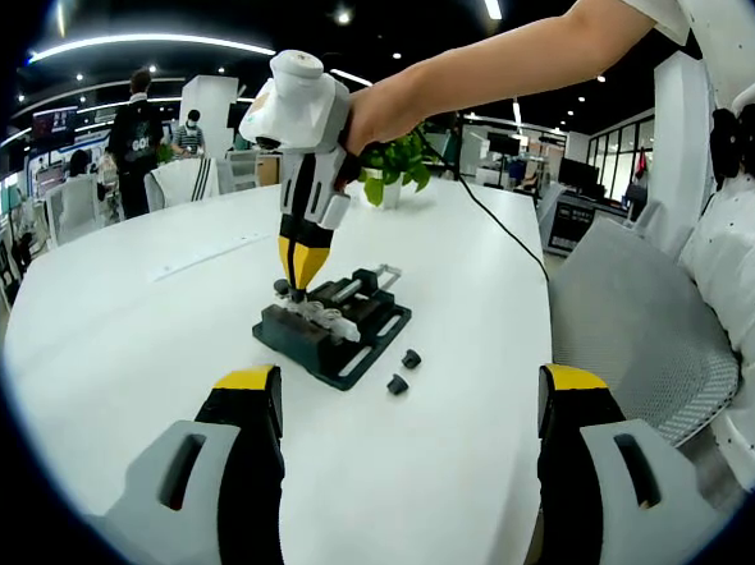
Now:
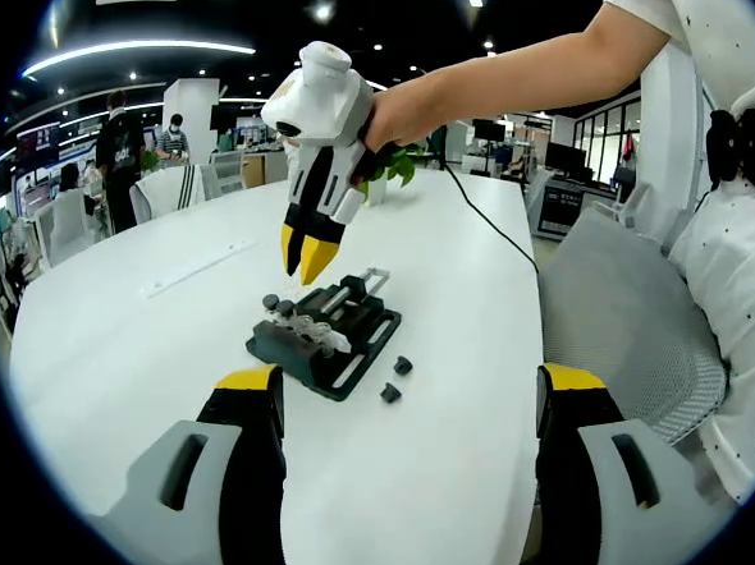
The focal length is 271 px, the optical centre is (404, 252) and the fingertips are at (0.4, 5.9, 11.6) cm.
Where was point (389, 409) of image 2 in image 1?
[395, 400]
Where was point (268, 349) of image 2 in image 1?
[274, 335]
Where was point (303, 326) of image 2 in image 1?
[313, 311]
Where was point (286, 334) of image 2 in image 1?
[294, 319]
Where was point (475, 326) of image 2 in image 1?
[483, 326]
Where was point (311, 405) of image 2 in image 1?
[315, 394]
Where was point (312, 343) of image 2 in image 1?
[321, 328]
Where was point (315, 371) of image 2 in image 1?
[322, 358]
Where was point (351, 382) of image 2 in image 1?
[357, 373]
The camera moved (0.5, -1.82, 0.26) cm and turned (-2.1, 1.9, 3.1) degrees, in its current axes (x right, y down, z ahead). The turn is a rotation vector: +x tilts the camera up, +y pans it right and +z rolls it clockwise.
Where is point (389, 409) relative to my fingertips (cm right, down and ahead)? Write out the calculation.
Same point in image 1: (395, 400)
Lens distortion: too large to triangulate
Depth ≈ 22.0 cm
Right of the camera ≈ -1.4 cm
Down from the camera ≈ 14.5 cm
Offset = (right, down, depth) - fingertips = (-1.4, 14.5, 22.0) - (0.4, 5.9, 11.6) = (-1.8, 8.6, 10.4) cm
Would the fingertips close on that exact spot? no
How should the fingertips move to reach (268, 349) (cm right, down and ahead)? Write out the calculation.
Same point in image 1: (274, 335)
Lens distortion: too large to triangulate
Depth ≈ 23.7 cm
Right of the camera ≈ -13.8 cm
Down from the camera ≈ 9.9 cm
Offset = (right, down, depth) - fingertips = (-13.8, 9.9, 23.7) - (0.4, 5.9, 11.6) = (-14.2, 4.0, 12.1) cm
Would the fingertips close on that exact spot? no
